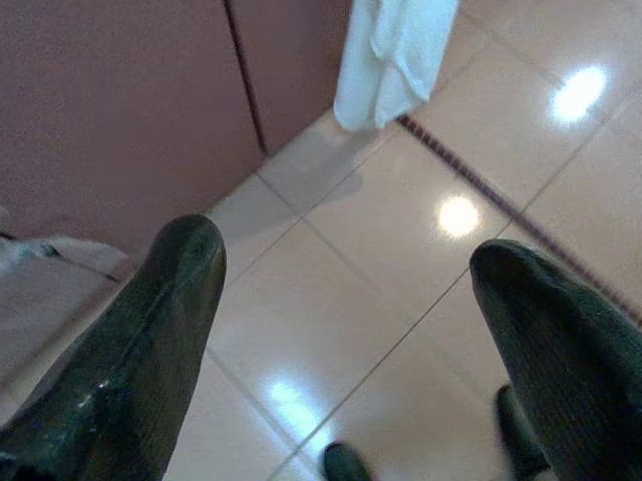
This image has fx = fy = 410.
less depth (the spot at (385, 90) vs the spot at (450, 22)): the spot at (450, 22)
the spot at (27, 121) depth estimate: 35.2 centimeters
further back: the spot at (27, 236) or the spot at (528, 81): the spot at (528, 81)
